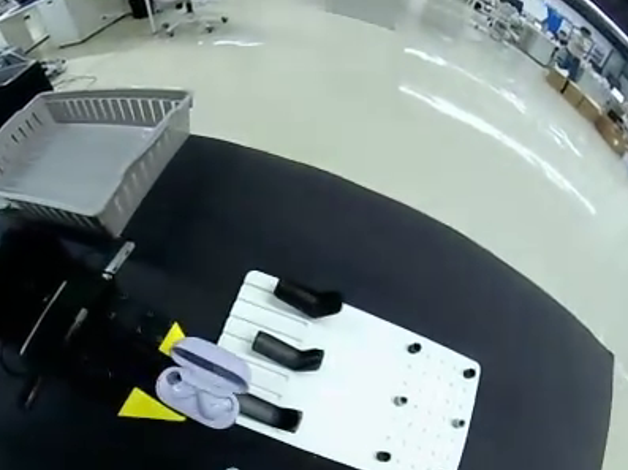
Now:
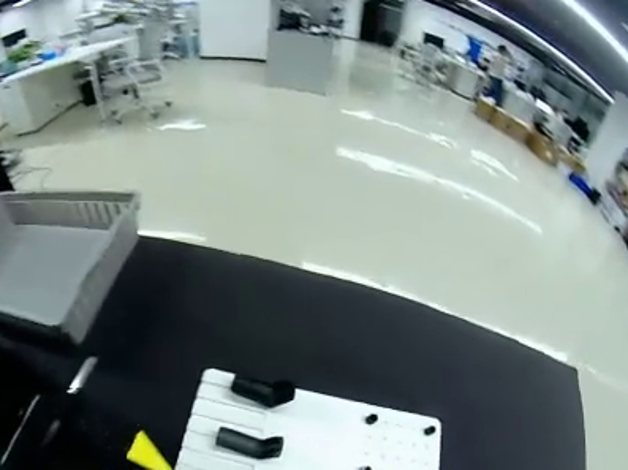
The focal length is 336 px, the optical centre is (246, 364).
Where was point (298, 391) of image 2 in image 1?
[344, 305]
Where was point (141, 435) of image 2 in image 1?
[174, 330]
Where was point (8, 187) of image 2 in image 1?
[50, 90]
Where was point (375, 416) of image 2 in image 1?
[418, 347]
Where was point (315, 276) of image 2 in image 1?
[370, 192]
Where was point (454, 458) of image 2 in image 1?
[488, 409]
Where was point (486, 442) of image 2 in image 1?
[520, 401]
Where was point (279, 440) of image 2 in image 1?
[318, 353]
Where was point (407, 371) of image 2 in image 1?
[455, 308]
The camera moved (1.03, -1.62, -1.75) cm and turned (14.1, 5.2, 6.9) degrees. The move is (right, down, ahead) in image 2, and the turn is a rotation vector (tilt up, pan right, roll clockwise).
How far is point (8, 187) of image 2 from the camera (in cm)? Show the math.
Match in image 1: (50, 90)
Lens distortion: too large to triangulate
Estimated depth ≈ 142.4 cm
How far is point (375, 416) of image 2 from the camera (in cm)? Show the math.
Match in image 1: (418, 347)
Lens distortion: too large to triangulate
Estimated depth ≈ 35.7 cm
